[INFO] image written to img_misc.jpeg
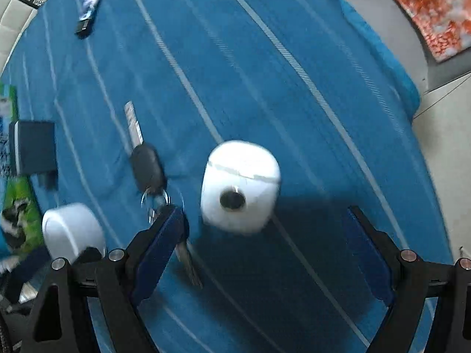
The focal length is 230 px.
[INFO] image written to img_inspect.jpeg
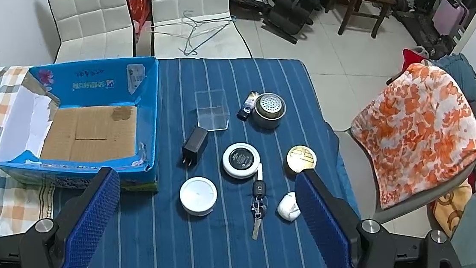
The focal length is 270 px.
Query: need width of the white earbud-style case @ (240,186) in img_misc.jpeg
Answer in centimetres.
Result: 4.6
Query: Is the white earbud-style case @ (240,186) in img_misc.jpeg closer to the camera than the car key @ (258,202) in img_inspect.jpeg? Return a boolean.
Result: True
